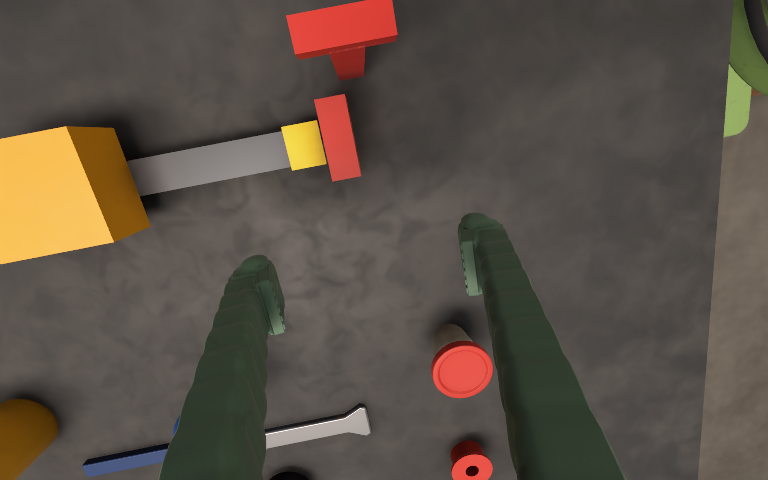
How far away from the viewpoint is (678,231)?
38.5cm

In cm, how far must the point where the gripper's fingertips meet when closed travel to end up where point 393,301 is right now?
16.3

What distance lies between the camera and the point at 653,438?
1.512 ft

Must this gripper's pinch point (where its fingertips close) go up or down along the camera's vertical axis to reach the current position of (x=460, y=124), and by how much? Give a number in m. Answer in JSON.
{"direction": "up", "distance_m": 0.124}

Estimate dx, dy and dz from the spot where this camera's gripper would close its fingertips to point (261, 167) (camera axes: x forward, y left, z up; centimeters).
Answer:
(7.9, 9.6, 7.8)

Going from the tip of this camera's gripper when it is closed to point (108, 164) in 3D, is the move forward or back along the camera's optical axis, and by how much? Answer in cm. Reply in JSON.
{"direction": "forward", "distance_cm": 5.0}

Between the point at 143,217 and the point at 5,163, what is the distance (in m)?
0.089

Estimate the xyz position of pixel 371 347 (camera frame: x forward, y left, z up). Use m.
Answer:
(0.400, 0.014, -0.118)

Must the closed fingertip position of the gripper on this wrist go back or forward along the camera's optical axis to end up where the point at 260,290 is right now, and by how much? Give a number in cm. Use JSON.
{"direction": "back", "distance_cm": 4.0}

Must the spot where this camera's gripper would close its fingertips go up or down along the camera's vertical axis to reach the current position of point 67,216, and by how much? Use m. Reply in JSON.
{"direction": "up", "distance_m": 0.033}

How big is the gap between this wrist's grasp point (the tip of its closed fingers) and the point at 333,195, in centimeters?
13.9

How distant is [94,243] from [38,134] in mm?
81

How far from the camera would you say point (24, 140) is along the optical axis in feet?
0.819

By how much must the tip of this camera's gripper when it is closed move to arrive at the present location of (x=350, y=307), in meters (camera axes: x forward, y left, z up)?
(0.153, 0.026, -0.056)

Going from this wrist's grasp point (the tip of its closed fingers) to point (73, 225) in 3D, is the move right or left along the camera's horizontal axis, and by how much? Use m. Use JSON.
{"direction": "left", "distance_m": 0.218}

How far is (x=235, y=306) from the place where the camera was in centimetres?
17.1

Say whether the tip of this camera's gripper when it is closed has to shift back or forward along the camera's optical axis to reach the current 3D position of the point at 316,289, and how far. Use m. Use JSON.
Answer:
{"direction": "forward", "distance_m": 0.145}

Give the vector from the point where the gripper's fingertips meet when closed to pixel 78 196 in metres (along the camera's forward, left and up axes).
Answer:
(0.029, 0.210, 0.047)

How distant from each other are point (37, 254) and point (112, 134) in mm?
106

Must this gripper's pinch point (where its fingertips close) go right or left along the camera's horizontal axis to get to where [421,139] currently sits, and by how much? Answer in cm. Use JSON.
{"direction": "right", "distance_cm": 4.4}
